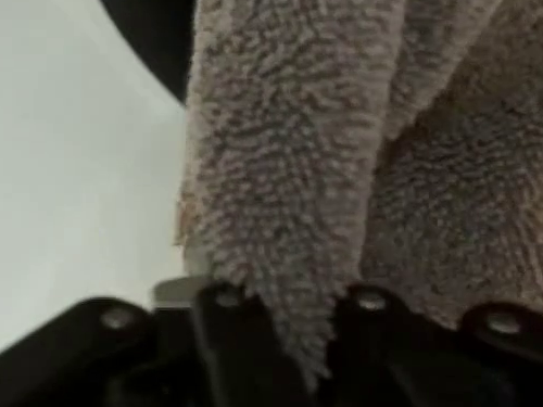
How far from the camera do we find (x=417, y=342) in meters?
0.12

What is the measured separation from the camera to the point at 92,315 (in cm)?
11.8

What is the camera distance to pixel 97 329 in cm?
11.4

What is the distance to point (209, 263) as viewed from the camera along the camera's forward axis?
0.15m

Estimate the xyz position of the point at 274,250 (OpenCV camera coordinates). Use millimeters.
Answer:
(0, 8, 140)

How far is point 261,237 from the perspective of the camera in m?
0.14

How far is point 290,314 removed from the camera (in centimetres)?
13.9

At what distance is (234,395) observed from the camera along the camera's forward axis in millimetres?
97

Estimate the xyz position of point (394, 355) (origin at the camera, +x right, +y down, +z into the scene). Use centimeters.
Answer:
(1.6, 2.0, 11.2)

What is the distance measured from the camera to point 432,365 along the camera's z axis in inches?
4.31

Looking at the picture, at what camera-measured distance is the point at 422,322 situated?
0.13m

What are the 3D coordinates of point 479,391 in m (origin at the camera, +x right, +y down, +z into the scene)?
(0.025, 0.023, 0.105)
